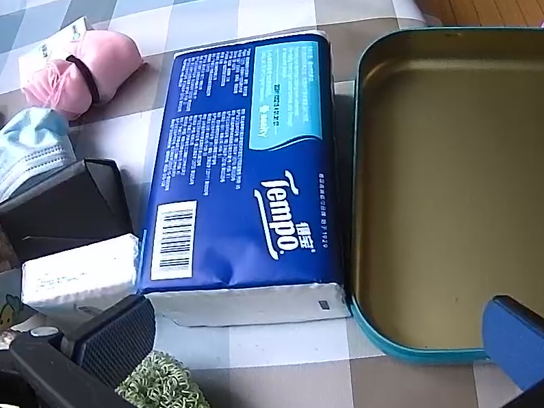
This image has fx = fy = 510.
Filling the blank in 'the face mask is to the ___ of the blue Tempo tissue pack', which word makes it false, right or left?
Right
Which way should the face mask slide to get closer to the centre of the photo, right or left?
Right
